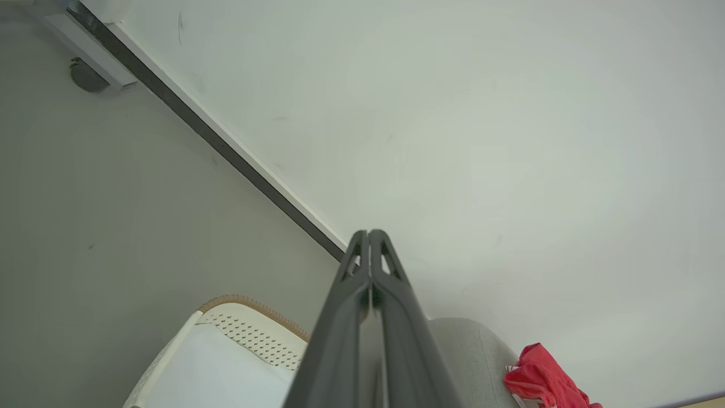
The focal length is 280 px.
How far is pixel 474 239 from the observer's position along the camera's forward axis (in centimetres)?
78.8

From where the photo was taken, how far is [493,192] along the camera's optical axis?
0.698m

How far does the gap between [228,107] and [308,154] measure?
0.215 m

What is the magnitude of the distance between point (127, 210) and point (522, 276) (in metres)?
1.002

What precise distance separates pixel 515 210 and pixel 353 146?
452mm

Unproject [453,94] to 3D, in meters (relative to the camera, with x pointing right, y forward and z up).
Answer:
(0.194, 0.583, 0.258)

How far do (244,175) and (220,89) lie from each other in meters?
0.218

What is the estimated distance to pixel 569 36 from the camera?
49.9cm

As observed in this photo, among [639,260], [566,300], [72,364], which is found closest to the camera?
[72,364]

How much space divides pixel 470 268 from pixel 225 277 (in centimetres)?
68.2

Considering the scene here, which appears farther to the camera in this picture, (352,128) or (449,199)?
(449,199)

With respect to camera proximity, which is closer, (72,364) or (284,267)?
(72,364)

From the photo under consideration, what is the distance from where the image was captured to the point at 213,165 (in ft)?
2.252

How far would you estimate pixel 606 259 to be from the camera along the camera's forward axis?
2.525ft

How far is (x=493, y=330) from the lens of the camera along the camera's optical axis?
100.5cm

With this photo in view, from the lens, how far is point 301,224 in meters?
0.819

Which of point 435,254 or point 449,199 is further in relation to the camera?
point 435,254

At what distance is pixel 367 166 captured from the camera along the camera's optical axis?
2.293 feet

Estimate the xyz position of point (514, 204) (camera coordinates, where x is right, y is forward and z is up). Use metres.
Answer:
(0.392, 0.711, 0.029)

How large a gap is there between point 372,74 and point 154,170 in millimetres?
494

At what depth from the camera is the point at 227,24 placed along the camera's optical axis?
0.552 metres

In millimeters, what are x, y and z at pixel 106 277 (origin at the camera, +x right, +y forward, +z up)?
(-399, 412, -96)

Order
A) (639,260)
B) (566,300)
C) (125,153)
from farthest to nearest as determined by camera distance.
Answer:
(566,300) > (639,260) > (125,153)
